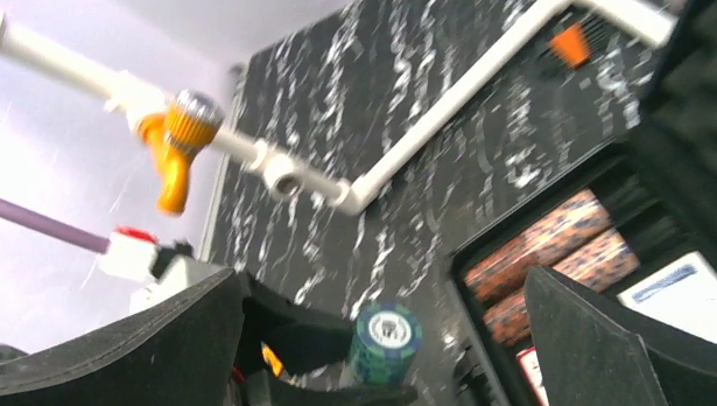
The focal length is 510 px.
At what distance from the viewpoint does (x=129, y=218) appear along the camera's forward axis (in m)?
0.888

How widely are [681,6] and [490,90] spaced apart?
0.267m

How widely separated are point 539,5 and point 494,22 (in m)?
0.077

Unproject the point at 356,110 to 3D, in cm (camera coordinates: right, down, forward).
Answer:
(-0.2, -13.6, 74.9)

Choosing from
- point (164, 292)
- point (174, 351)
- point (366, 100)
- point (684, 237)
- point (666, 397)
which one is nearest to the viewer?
point (666, 397)

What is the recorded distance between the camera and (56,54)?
416 millimetres

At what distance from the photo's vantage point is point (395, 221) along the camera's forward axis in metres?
0.624

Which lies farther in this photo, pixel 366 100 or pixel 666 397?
pixel 366 100

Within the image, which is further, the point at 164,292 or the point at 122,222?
the point at 122,222

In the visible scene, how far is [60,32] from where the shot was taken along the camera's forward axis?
857mm

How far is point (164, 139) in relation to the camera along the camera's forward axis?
38.7 cm

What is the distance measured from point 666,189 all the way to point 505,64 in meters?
0.264

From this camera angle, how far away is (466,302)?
1.540ft

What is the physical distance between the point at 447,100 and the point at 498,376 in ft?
1.066

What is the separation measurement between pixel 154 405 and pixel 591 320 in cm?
8.5

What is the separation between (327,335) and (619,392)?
0.250 metres

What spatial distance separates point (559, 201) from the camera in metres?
0.450

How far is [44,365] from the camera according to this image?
8.2 centimetres

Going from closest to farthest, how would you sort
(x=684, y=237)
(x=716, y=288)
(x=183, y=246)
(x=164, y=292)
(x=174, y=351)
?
(x=174, y=351), (x=164, y=292), (x=183, y=246), (x=716, y=288), (x=684, y=237)

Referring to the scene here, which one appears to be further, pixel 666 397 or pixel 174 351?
pixel 174 351

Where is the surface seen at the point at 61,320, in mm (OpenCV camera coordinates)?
(-448, 178, 786)

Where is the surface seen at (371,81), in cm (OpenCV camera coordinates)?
(2.0, -17.9, 75.0)

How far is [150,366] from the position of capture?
93 millimetres
